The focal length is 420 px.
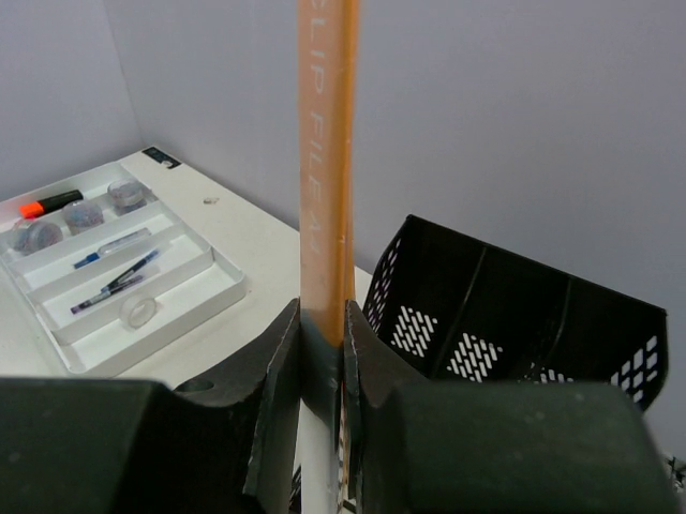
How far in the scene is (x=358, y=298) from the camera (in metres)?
0.705

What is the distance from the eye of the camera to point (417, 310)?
1.646 feet

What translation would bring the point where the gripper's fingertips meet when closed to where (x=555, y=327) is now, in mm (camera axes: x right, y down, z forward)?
(194, 40, 220)

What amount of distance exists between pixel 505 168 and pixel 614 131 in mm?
120

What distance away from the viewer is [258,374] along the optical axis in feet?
0.270

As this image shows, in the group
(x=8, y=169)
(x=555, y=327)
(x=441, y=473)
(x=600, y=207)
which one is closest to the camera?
(x=441, y=473)

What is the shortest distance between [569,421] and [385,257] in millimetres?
398

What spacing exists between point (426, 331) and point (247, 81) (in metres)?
0.503

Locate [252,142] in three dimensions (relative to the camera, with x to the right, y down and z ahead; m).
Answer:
(-0.169, -0.224, 0.778)

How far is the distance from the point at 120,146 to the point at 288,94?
52.2cm

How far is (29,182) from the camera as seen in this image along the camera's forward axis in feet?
2.760

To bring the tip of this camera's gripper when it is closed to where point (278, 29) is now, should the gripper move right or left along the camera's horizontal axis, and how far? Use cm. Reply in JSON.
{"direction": "left", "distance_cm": 8.8}

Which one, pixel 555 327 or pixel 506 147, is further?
pixel 506 147

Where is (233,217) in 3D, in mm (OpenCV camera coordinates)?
(-218, -90, 830)

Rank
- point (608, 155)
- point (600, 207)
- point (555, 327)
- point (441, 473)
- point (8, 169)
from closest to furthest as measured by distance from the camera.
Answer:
point (441, 473)
point (555, 327)
point (608, 155)
point (600, 207)
point (8, 169)

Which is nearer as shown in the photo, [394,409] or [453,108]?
[394,409]

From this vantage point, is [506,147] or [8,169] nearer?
[506,147]

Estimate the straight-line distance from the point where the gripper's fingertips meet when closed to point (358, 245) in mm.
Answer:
603

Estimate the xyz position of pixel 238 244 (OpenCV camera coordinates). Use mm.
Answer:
(-194, -35, 778)

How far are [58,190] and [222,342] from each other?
490 mm

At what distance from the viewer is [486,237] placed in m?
0.577

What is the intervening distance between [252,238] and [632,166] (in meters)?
0.598

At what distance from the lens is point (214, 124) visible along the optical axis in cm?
81.5

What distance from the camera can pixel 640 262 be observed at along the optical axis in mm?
470

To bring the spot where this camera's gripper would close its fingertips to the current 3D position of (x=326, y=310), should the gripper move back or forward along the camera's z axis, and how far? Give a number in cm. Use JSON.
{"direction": "back", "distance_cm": 3.6}

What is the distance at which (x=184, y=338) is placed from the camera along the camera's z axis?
0.624m

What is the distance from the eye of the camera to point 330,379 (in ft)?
0.380
